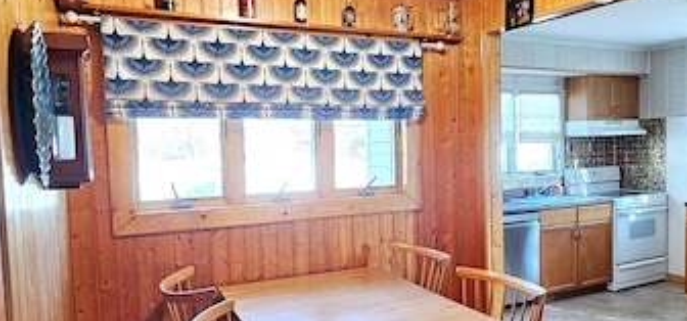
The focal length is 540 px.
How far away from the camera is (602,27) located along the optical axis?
4282 millimetres

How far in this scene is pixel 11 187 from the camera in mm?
1399

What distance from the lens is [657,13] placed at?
12.4ft

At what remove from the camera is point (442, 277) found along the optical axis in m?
2.74

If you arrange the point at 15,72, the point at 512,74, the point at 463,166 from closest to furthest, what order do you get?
the point at 15,72 < the point at 463,166 < the point at 512,74

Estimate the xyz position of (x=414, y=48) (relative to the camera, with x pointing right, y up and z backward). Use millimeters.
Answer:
(427, 660, -3194)

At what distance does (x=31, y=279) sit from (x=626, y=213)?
475cm

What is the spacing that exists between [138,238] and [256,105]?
882mm

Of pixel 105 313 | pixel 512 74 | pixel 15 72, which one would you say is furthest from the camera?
pixel 512 74

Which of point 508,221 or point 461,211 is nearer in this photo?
point 461,211

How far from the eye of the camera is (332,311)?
2348 mm

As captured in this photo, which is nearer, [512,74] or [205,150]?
[205,150]

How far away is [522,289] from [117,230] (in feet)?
6.24

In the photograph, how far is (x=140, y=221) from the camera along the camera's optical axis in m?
2.74

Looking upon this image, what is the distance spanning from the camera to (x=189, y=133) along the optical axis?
2.92m

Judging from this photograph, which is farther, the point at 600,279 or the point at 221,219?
the point at 600,279

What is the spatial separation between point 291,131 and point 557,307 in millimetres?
2881

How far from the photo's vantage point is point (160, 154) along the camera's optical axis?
2862 mm

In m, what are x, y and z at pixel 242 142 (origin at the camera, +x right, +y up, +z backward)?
(-0.53, 0.10, -2.98)

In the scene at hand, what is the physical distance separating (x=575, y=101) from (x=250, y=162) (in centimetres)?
365

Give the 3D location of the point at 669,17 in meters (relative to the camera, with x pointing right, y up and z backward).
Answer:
(2.45, 1.07, -3.89)

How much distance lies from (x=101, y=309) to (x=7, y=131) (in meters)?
1.54

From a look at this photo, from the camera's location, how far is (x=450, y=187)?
3313mm
